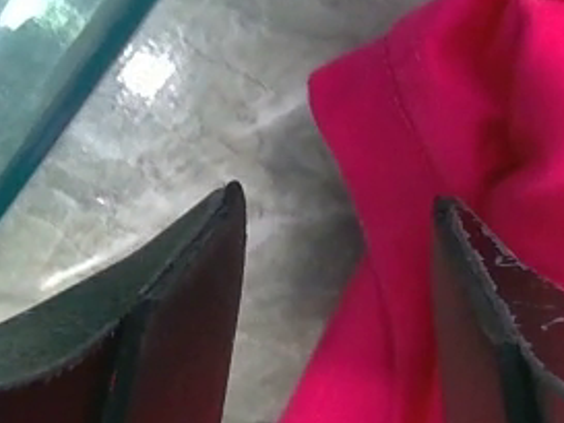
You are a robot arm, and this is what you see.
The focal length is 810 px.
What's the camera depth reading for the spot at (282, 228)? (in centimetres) around 17.7 centimeters
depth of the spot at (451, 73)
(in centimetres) around 13.8 centimeters
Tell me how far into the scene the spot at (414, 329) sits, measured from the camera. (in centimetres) around 17.0 centimeters
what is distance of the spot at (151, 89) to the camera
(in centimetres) around 16.5 centimeters
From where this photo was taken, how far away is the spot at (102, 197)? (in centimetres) around 17.5 centimeters
